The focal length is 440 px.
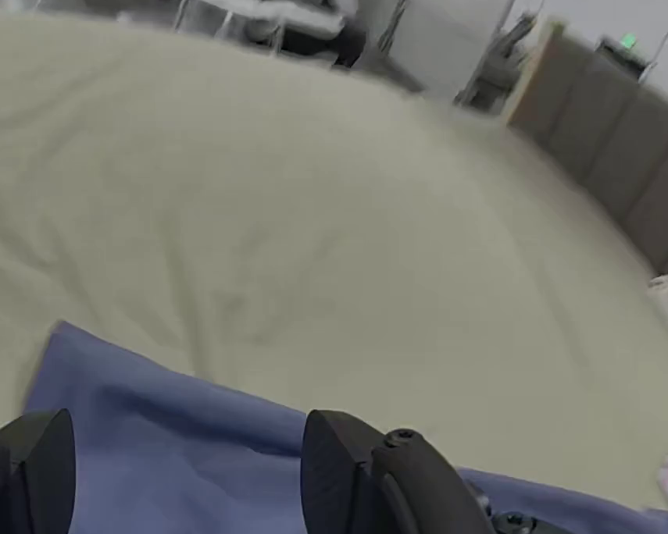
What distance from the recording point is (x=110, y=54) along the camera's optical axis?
0.55 m

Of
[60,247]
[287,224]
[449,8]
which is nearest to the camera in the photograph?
[60,247]

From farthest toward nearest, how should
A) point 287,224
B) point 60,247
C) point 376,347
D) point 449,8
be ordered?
point 449,8, point 287,224, point 376,347, point 60,247

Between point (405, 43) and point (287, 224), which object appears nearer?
point (287, 224)

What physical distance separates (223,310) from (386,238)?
0.741ft

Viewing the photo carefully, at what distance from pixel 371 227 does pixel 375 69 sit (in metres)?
3.10

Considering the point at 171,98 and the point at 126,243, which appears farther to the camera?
the point at 171,98

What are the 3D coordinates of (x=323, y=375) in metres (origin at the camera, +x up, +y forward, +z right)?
(-0.074, 0.303, -0.005)

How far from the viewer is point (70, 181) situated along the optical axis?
1.044ft

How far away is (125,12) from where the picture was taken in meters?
2.25

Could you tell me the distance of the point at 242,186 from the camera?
42.7cm

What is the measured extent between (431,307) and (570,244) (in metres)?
0.48

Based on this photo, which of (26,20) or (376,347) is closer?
(376,347)

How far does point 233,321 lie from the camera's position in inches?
11.81

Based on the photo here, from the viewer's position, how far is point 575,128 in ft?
3.63

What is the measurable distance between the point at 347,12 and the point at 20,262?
2.64 meters

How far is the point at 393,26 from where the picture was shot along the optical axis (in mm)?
3268

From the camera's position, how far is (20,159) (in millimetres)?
307

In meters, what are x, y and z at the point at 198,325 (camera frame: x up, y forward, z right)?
(-0.040, 0.282, -0.087)

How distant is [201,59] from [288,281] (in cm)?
51.1

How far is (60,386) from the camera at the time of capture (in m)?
0.20

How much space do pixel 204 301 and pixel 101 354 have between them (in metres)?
0.09

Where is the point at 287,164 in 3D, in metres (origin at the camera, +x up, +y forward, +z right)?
(0.118, 0.501, -0.051)
